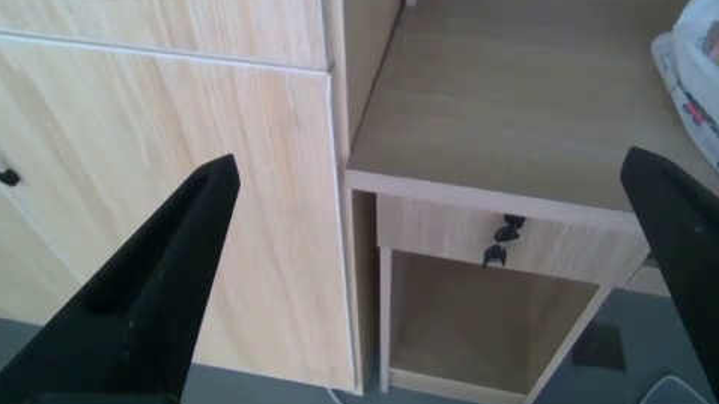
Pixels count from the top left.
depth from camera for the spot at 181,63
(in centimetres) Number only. 42.3
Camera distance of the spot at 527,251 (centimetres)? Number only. 52.9
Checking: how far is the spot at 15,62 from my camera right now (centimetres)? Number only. 46.2
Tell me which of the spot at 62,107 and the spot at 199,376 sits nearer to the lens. spot at 62,107
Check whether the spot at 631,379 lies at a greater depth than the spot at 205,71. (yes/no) yes
